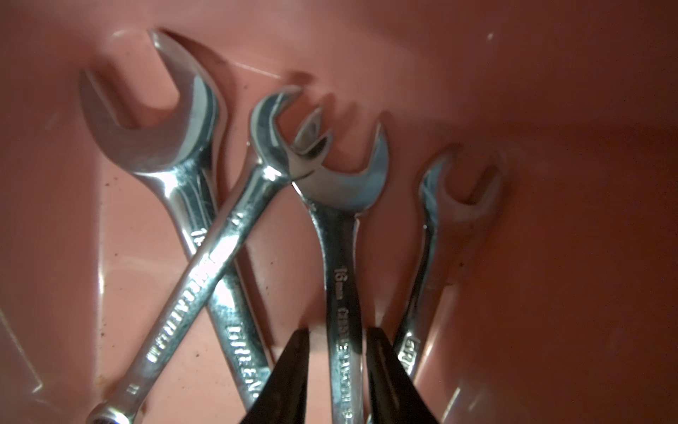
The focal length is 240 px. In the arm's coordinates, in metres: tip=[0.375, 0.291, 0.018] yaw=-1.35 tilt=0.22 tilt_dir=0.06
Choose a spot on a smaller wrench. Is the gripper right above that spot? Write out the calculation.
Smaller wrench: pixel (337, 195)
Where the gripper would land: (336, 344)
Error right in the picture ≈ 0.001 m
Error up in the picture ≈ 0.057 m
Picture right, in the arm's axes = (cos(yaw), sin(yaw)) = (cos(-1.35), sin(-1.35)) = (0.219, -0.976)
Picture up, in the arm's axes = (-sin(yaw), cos(yaw)) = (0.976, 0.219)
Move = error right * picture right + error up * picture up = 0.001 * (0.219, -0.976) + 0.057 * (0.976, 0.219) = (0.056, 0.012) m
Goal = tip + move = (0.375, 0.291) + (0.056, 0.012) = (0.431, 0.303) m
Length of the move = sqrt(0.056^2 + 0.012^2) = 0.057 m
Lined up (within 0.02 m)? 0.057 >= 0.02, so no
